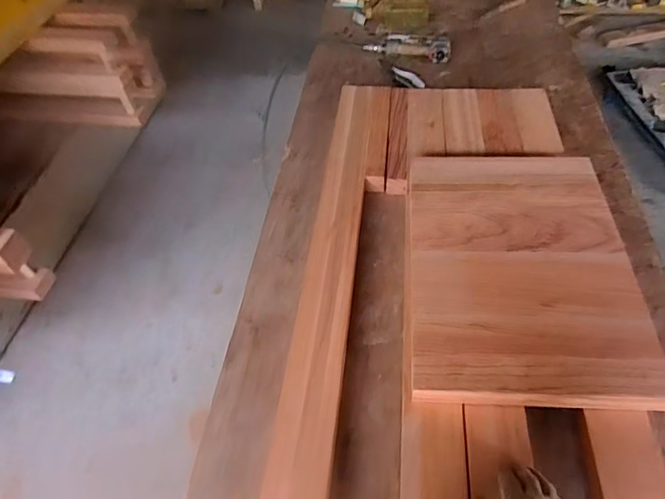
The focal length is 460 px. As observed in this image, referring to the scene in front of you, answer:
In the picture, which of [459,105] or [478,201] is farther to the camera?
[459,105]

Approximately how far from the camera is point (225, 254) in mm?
2103

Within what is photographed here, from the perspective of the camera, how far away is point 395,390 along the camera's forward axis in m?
0.742

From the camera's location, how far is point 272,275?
92.0 centimetres

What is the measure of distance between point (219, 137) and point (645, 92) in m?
2.081

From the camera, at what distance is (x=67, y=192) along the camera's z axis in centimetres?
193.5

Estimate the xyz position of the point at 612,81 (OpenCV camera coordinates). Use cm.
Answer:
(141.8, -84.5, 227.1)

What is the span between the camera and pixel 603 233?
797 mm

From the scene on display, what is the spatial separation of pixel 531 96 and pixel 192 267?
1.522 meters

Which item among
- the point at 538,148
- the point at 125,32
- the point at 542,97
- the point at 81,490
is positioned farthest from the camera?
the point at 125,32

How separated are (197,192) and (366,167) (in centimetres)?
137.2

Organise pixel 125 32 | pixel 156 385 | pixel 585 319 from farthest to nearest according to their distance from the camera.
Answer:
pixel 125 32
pixel 156 385
pixel 585 319

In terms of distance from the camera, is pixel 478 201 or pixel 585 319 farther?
pixel 478 201

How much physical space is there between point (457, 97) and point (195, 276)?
53.35 inches

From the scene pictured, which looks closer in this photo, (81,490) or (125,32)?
(81,490)

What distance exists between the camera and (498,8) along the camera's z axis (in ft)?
5.055

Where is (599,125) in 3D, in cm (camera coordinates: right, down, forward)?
(67.2, -31.0, 112.4)

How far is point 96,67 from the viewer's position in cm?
181.6

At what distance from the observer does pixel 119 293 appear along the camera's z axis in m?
1.855

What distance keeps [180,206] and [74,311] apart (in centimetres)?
63.8

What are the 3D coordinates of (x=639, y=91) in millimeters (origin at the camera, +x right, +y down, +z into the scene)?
(1500, -766, 2177)

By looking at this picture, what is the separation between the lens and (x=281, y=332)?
84.2cm

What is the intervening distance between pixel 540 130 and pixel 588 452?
0.730 m
